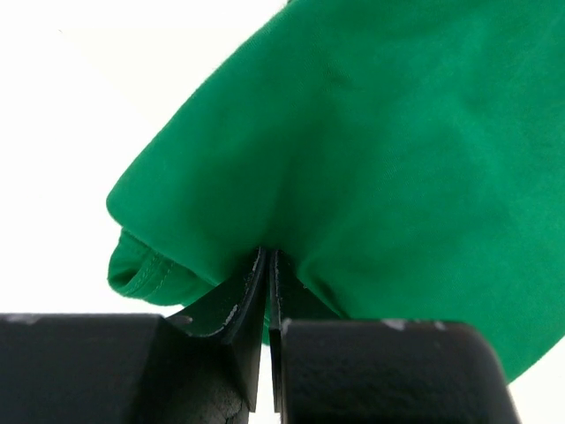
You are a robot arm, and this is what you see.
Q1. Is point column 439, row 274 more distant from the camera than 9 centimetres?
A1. yes

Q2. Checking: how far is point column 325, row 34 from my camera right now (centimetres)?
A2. 10.9 centimetres

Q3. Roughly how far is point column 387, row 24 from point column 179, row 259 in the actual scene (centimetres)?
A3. 10.5 centimetres

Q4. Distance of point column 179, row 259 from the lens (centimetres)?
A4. 12.1 centimetres

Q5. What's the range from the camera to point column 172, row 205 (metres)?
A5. 0.115 metres

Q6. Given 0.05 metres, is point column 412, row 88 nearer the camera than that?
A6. no

